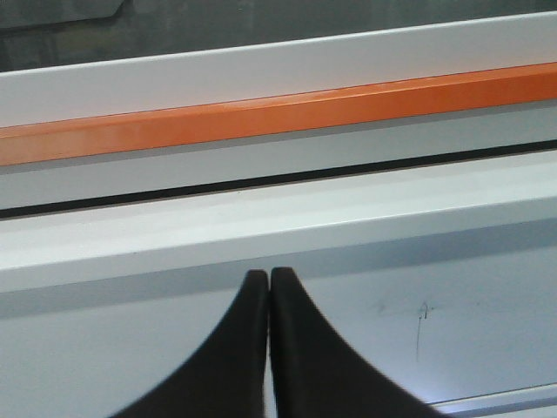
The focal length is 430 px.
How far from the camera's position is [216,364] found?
73 millimetres

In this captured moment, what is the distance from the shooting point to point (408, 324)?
1.142 ft

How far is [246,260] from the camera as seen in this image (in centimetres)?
30.6

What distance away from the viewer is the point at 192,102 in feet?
1.02

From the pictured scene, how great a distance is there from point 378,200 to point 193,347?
0.595 feet

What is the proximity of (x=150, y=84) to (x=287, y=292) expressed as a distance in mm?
242

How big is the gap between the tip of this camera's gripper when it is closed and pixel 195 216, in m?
0.20

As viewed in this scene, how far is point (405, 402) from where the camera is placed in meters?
0.06

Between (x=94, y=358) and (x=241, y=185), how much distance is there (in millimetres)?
176

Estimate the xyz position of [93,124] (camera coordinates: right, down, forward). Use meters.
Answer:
(-0.119, -0.045, 0.292)

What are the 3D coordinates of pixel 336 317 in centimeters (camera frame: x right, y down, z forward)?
(5.3, 9.9, 33.9)

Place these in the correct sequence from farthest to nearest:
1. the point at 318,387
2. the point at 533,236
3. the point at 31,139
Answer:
the point at 533,236
the point at 31,139
the point at 318,387

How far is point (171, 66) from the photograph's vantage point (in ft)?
0.98

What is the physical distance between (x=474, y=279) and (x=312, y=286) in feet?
0.42

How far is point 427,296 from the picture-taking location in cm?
34.0

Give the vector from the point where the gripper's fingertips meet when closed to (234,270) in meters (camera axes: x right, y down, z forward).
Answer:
(-0.025, 0.027, 0.189)

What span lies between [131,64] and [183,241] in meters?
0.13

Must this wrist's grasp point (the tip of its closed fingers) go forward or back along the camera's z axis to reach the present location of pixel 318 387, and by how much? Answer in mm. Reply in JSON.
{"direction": "back", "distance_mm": 56}

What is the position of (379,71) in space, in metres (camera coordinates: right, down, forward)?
(0.080, -0.086, 0.312)

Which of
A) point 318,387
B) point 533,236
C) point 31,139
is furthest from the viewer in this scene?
point 533,236

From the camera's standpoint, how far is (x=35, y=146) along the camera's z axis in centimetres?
29.1

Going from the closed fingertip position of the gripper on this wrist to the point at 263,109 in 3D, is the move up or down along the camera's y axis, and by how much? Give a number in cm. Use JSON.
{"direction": "up", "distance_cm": 8.6}

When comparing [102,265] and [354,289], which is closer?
[102,265]

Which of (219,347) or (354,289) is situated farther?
(354,289)

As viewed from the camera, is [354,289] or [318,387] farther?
[354,289]

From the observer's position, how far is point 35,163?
1.020 ft

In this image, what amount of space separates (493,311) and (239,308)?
12.84 inches
